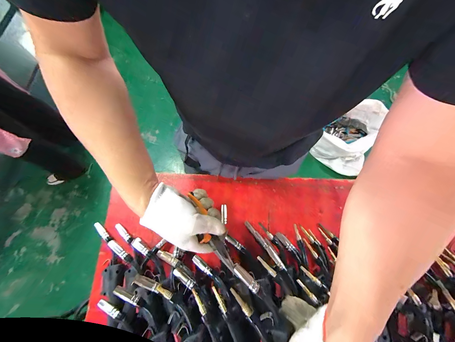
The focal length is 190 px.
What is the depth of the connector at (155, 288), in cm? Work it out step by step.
Edge pixels: (134, 277), (172, 295)
Real size ~ 8.2 cm
Size in the image = sqrt((172 - 134)**2 + (295 - 277)**2) = 42 px
Distance from the camera = focal length * real size / size in the image = 190 * 8.2 / 42 = 37.1 cm
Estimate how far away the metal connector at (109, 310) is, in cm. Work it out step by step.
Edge pixels: (98, 301), (119, 317)
Real size ~ 5.8 cm
Size in the image = sqrt((119 - 98)**2 + (317 - 301)**2) = 26 px
Distance from the camera = focal length * real size / size in the image = 190 * 5.8 / 26 = 42.4 cm
